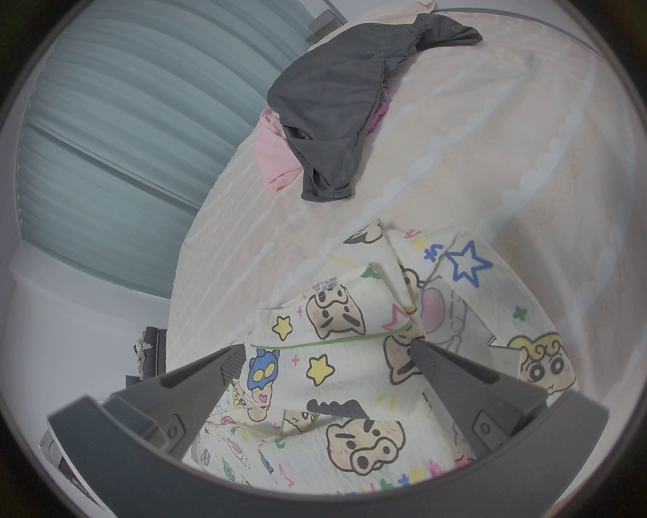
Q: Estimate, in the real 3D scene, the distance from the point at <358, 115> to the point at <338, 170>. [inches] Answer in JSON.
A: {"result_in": 2.9}
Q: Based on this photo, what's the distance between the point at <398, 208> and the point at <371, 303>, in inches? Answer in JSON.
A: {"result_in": 3.2}
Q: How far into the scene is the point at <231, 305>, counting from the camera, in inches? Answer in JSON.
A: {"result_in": 10.3}
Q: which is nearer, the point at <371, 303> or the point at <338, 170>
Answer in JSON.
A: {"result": "point at <371, 303>"}
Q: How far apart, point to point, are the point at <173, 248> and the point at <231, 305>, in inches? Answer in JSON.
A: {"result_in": 74.3}
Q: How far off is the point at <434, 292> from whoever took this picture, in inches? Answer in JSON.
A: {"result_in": 3.8}
